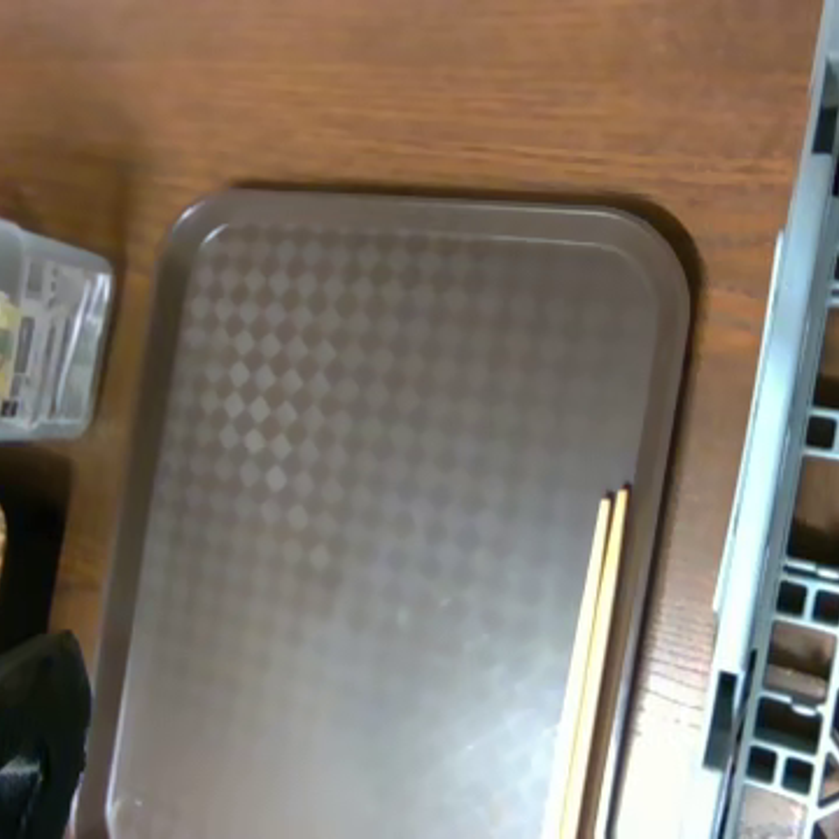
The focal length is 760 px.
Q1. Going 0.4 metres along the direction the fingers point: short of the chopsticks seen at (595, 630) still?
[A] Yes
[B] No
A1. [B] No

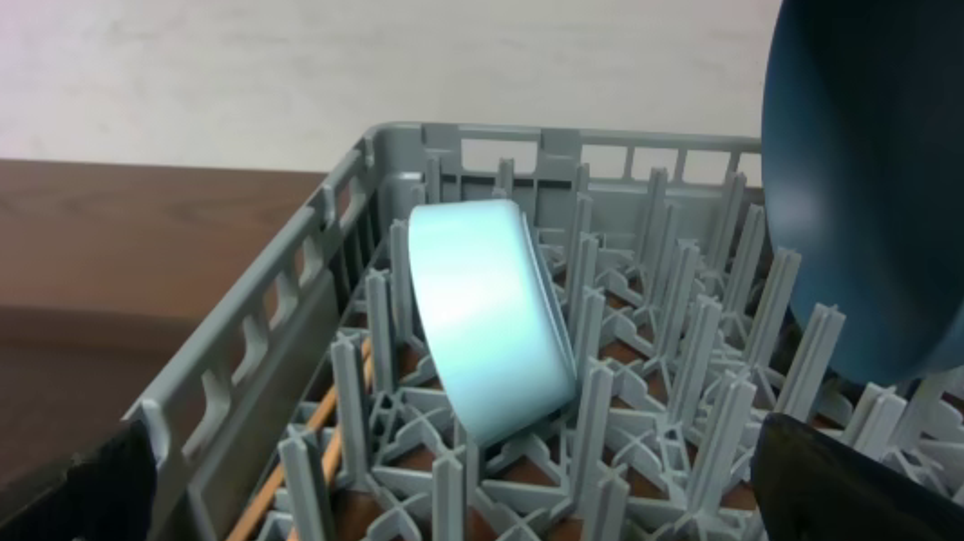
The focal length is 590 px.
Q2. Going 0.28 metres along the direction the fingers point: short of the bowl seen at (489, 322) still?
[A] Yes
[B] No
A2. [B] No

